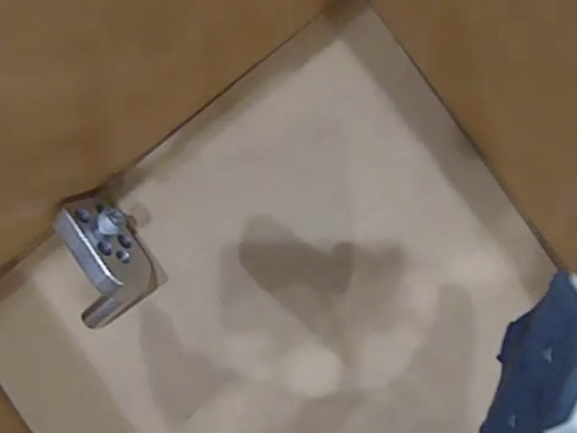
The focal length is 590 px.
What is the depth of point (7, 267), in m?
0.237
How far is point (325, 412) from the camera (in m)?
0.230
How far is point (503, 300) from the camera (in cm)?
20.9
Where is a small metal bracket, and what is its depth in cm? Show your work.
Location: (98, 234)
Endpoints: (88, 195), (123, 311)
Span in pixels = sqrt((123 - 88)^2 + (311 - 195)^2) = 121 px
True span: about 4.7 cm
Distance from the camera = focal length * true span / span in pixels = 590 * 4.7 / 121 = 22.9 cm
